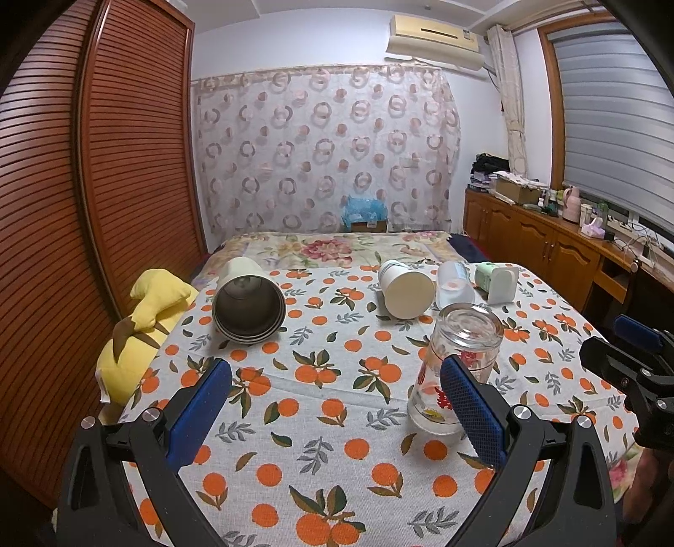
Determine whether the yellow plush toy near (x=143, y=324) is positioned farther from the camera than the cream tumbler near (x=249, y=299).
yes
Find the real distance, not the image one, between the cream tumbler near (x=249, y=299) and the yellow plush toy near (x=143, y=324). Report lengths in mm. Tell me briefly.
The distance is about 321 millimetres.
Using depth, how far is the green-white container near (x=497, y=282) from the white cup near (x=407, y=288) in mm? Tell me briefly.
approx 165 millimetres
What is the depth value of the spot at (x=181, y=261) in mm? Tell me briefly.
Somewhere near 1056 millimetres.
